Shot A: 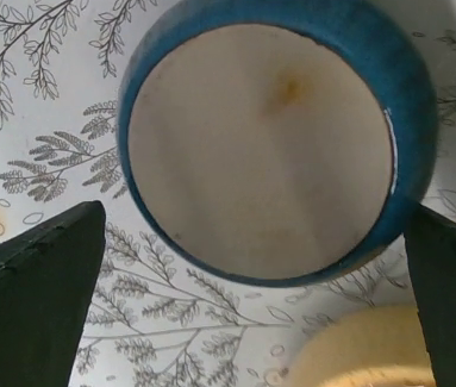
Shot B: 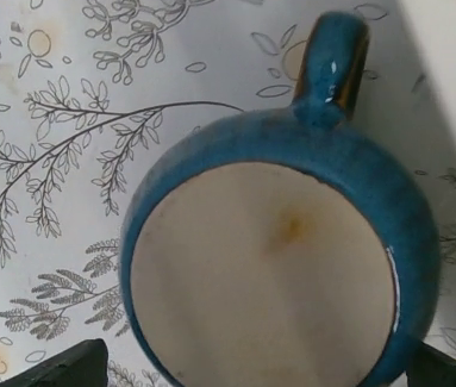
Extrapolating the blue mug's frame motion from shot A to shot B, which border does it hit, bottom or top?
bottom

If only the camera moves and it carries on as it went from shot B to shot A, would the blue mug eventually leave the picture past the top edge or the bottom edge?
the top edge

